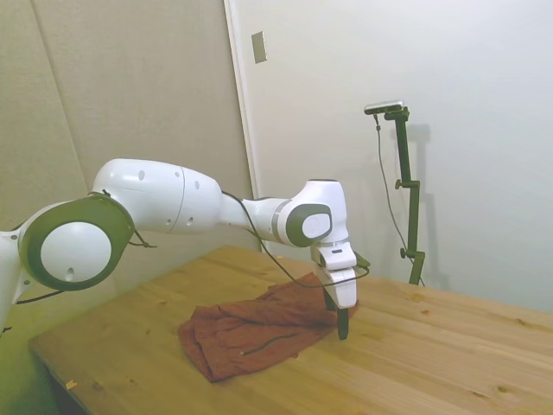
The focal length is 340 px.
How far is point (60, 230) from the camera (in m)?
0.367
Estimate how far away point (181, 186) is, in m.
0.494
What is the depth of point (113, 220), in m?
0.410
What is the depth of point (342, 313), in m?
0.715
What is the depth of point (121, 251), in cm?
41.4
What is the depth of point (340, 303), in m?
0.666
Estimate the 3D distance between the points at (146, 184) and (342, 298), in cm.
42.4
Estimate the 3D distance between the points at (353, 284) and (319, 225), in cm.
13.6
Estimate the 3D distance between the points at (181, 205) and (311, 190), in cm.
28.0
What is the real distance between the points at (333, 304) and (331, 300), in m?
0.013
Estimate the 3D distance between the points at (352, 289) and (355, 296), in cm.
1.5
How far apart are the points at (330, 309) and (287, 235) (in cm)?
28.4
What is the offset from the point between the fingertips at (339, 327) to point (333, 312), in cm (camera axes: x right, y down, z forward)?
-0.6, -2.3, 3.7
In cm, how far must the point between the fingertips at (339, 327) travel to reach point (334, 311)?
4.4
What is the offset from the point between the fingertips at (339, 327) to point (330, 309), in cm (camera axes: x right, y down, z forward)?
-1.4, -3.0, 3.5
